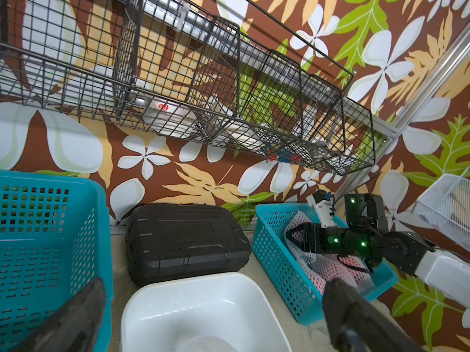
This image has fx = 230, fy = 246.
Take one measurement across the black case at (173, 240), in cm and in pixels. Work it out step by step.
True size ≈ 24.7 cm
Edges: (126, 248), (242, 229)
Apparent size = sqrt((242 - 126)^2 + (248 - 229)^2) = 118 px
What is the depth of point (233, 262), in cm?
45.7
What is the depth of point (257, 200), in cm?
66.0
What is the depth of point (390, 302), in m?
0.683
